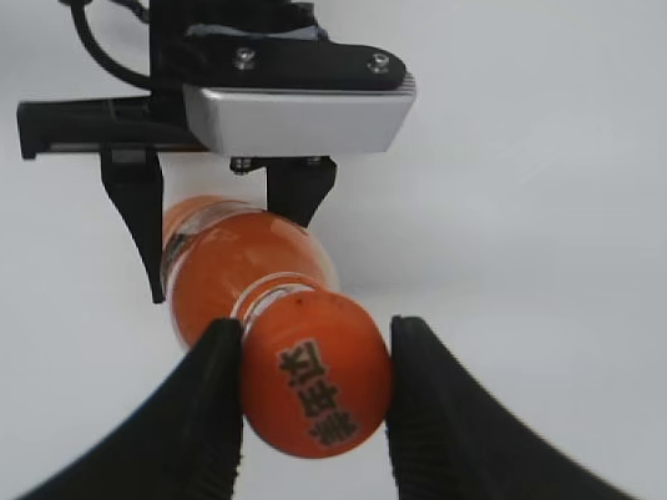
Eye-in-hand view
point (x=590, y=245) observed depth - 46.5 cm.
direct distance point (x=70, y=226)–the cap at (x=313, y=382) - 29.6 cm.
the cap at (x=313, y=382) z distance from camera - 11.0 cm.
extra camera distance point (x=546, y=433) compared to point (x=70, y=226) - 10.3 cm.
